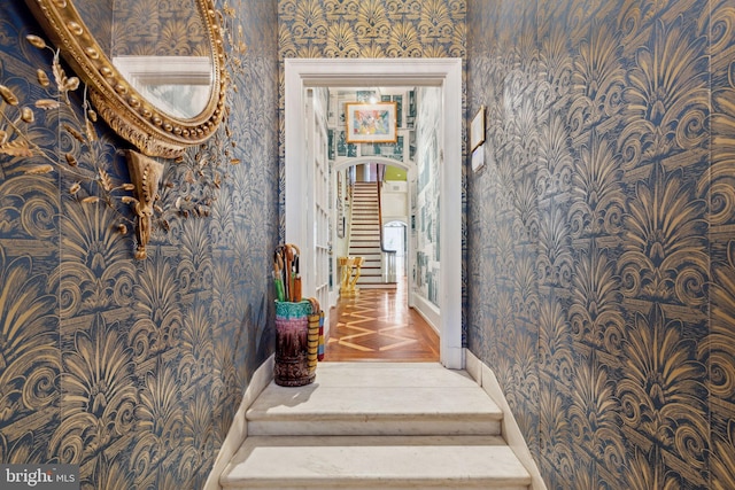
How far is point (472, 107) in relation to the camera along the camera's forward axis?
82.9 inches

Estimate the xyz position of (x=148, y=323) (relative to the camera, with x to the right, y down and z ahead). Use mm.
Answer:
(-568, 203, 873)

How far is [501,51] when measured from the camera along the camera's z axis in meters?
1.62

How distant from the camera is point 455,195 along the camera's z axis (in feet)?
7.18

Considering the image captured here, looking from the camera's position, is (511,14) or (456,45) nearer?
(511,14)

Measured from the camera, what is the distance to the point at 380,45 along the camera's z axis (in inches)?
85.4

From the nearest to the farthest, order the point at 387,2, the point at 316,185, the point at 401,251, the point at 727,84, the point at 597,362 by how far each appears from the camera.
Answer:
the point at 727,84, the point at 597,362, the point at 387,2, the point at 316,185, the point at 401,251

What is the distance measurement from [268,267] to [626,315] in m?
1.71

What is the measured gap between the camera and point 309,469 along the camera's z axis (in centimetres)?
133

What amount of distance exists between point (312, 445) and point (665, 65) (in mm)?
1706

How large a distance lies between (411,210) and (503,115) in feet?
11.4

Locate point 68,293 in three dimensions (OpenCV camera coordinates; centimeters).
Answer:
(-57, 9, 64)

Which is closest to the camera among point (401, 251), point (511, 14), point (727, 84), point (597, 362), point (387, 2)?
point (727, 84)

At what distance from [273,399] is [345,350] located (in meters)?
0.97

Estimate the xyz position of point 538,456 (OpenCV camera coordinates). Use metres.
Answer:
(0.62, 0.77, 1.22)

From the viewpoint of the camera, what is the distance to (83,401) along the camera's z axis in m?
0.67

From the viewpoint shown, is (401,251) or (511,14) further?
(401,251)

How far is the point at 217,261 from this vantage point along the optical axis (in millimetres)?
1287

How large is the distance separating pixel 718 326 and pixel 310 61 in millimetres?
2275

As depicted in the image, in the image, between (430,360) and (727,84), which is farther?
(430,360)

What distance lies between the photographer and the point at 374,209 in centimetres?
1107

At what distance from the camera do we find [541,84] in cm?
121

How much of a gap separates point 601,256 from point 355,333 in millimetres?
2614
